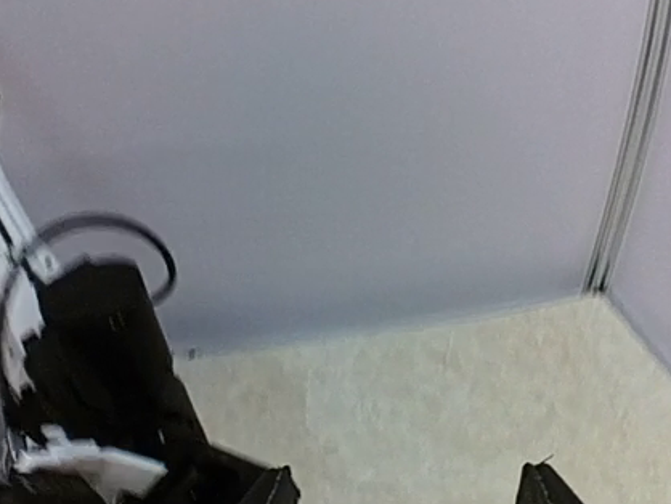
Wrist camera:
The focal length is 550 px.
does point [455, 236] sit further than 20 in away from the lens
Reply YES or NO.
YES

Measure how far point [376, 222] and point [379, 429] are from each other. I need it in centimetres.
around 26.8 cm

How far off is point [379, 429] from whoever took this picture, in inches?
around 23.8 in

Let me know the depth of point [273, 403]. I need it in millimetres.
around 640 mm

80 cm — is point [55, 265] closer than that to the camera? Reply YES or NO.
YES

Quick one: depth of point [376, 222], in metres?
around 0.720 m

